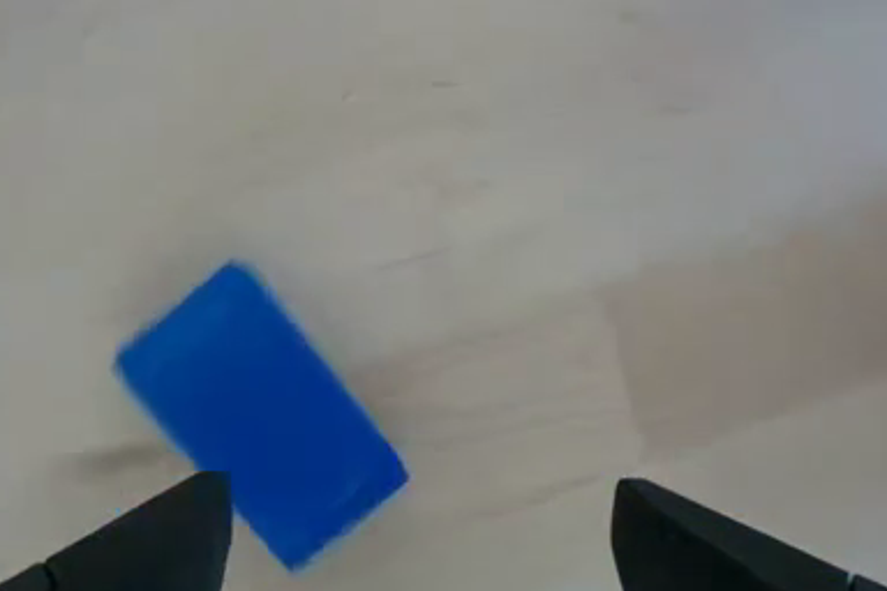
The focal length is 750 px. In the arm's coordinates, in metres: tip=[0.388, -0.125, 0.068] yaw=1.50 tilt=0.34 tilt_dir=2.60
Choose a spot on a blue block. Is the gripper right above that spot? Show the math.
Blue block: pixel (262, 412)
Where the gripper would land: (353, 451)
Error right in the image ≈ -0.021 m
Error up in the image ≈ 0.010 m
Image right, in the arm's axes = (cos(yaw), sin(yaw)) = (cos(1.50), sin(1.50)) = (0.071, 0.997)
Image up, in the arm's axes = (-sin(yaw), cos(yaw)) = (-0.997, 0.071)
Move = error right · image right + error up · image up = -0.021 · (0.071, 0.997) + 0.010 · (-0.997, 0.071) = (-0.011, -0.020) m
Target = tip + move = (0.388, -0.125) + (-0.011, -0.020) = (0.377, -0.145) m
Distance to move = √((-0.011)² + (-0.020)²) = 0.023 m
Lined up (within 0.02 m)? 0.023 ≥ 0.02, so no
